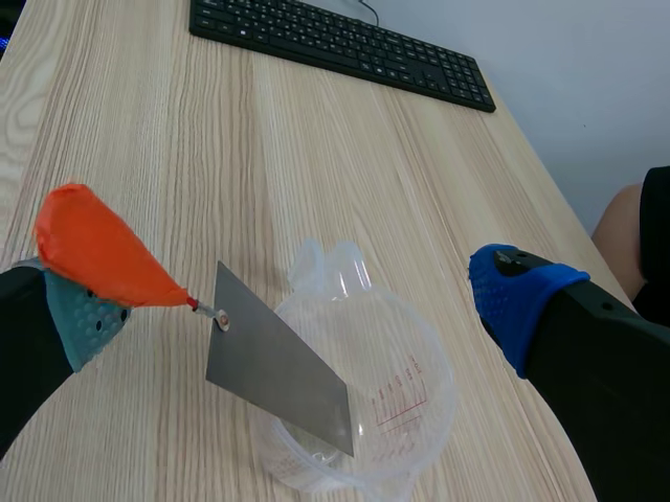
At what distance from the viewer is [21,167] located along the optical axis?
27.0 centimetres

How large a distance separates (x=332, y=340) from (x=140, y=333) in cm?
11.8

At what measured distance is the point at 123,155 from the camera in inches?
12.05

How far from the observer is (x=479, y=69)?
2.172 feet

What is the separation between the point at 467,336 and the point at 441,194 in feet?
0.528

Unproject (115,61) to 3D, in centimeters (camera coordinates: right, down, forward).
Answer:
(-20.2, -16.8, 36.1)

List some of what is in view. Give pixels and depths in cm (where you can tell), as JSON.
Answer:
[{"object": "orange handle", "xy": [94, 251]}, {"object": "thin metal sheet", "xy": [276, 372]}, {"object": "black keyboard", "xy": [347, 46], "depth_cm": 50.6}, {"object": "clear measuring cup", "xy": [387, 407]}]

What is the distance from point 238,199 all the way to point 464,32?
0.524 meters

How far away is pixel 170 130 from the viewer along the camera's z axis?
338mm

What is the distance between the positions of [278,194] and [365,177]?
3.78 inches

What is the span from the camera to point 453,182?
44.8 cm

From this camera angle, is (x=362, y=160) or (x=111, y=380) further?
(x=362, y=160)

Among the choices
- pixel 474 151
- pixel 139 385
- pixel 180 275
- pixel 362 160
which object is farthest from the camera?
pixel 474 151

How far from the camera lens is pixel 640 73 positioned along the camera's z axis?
559 mm

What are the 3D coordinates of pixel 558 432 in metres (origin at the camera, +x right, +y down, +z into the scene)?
(0.165, 0.140, 0.308)

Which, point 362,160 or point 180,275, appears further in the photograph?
point 362,160

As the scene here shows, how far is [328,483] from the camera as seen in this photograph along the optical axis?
0.209 metres

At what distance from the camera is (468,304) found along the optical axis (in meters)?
0.350
